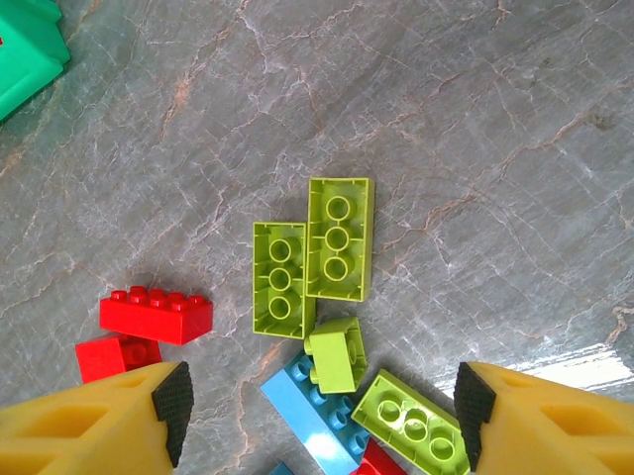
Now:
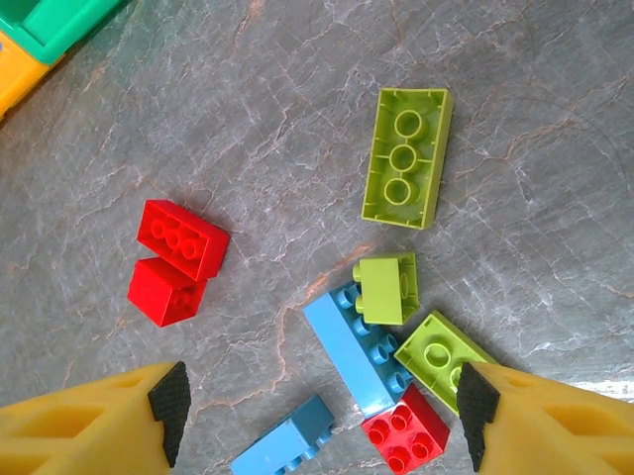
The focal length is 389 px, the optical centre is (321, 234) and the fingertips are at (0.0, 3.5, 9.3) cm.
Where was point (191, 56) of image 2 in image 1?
[119, 142]
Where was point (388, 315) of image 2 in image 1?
[342, 384]
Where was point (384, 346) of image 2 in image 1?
[341, 410]
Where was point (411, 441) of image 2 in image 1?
out of view
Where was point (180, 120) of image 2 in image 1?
[113, 204]
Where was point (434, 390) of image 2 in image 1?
[390, 443]
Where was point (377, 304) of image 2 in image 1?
[331, 375]
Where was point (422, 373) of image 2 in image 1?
[378, 429]
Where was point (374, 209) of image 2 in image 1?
[317, 284]
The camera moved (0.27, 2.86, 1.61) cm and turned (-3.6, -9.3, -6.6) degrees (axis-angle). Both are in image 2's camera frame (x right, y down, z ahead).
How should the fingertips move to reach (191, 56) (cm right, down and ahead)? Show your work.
Match in image 1: (119, 142)
Lens distortion: small
Without the rotation = (119, 142) rotated by (3.6, 9.3, 6.6) degrees = (203, 104)
Parallax in y = 104 - 56 = 48 px
Pixels from centre = 104 - 234 = -130 px
Depth = (focal length * move down - pixels from centre * move ahead) / parallax = (389 * 2.86 - (-130) * 1.61) / 48 = (1112.54 - (-209.3)) / 48 = 1321.84 / 48 = 27.5 cm
Right of the camera = (x - centre x) * depth / focal length = (191 - 321) * 27.5 / 389 = -9.2 cm
Down from the camera = (y - centre y) * depth / focal length = (56 - 234) * 27.5 / 389 = -12.6 cm
Offset = (right, down, depth) - fingertips = (-9.2, -12.6, 27.5) - (0.0, 3.5, 9.3) = (-9.2, -16.1, 18.2) cm
Would closing now pinch that exact spot? no
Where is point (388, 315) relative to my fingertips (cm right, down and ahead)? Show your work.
Match in image 1: (342, 384)
Lens distortion: small
Without the rotation = (342, 384) rotated by (3.6, 9.3, 6.6) degrees = (389, 364)
Parallax in y = 364 - 315 = 49 px
Pixels from centre = 364 - 234 = 130 px
Depth = (focal length * move down - pixels from centre * move ahead) / parallax = (389 * 2.86 - 130 * 1.61) / 49 = (1112.54 - 209.3) / 49 = 903.24 / 49 = 18.4 cm
Right of the camera = (x - centre x) * depth / focal length = (388 - 321) * 18.4 / 389 = 3.2 cm
Down from the camera = (y - centre y) * depth / focal length = (315 - 234) * 18.4 / 389 = 3.8 cm
Offset = (right, down, depth) - fingertips = (3.2, 3.8, 18.4) - (0.0, 3.5, 9.3) = (3.2, 0.3, 9.1) cm
Would closing now pinch that exact spot? no
